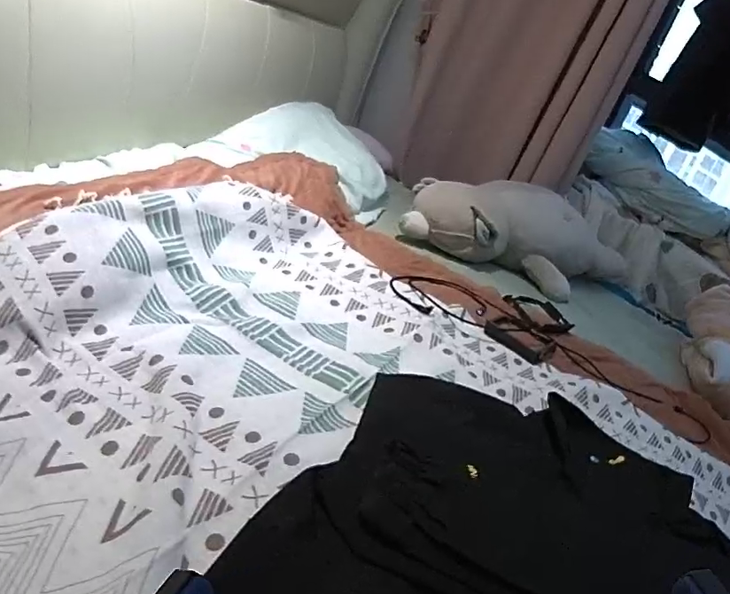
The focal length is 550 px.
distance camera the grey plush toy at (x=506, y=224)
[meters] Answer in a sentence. The camera sees the grey plush toy at (x=506, y=224) at a depth of 1.163 m.
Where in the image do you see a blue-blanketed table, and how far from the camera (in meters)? I'd need a view that shows the blue-blanketed table, and this one doesn't.
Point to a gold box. This image doesn't seem to have a gold box in it.
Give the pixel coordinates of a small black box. (x=522, y=339)
